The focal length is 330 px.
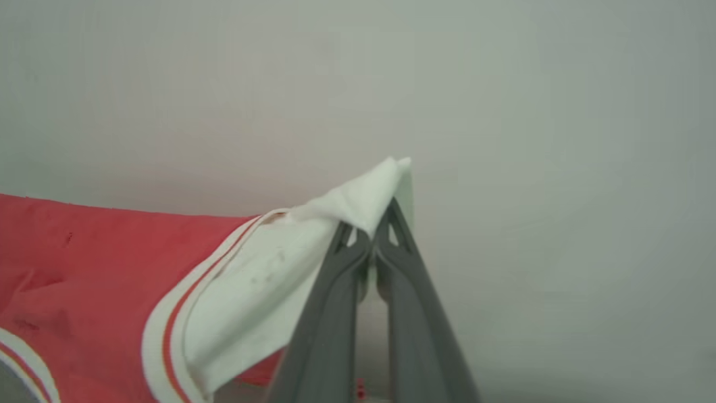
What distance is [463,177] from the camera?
0.281 meters

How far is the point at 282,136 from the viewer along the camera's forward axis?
0.290m

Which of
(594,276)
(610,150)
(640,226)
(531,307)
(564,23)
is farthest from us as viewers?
(531,307)

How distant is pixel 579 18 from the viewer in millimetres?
201

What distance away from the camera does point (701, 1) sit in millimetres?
181

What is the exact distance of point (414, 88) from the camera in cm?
24.6

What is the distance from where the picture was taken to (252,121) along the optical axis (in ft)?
0.940

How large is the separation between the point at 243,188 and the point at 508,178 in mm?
248

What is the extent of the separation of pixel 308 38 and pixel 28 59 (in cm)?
27.6

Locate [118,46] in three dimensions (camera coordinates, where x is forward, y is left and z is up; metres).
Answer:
(0.270, 0.203, 0.131)

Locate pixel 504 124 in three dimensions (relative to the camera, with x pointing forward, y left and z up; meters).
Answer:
(0.248, -0.114, 0.061)

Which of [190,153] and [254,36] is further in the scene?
[190,153]

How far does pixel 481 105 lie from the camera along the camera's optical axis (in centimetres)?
24.4

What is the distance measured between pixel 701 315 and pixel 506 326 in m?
0.198

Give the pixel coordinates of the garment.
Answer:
[61,290]

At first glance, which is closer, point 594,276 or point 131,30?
point 131,30

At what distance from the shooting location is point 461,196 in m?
0.291

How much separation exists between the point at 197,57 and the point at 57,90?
0.534 feet
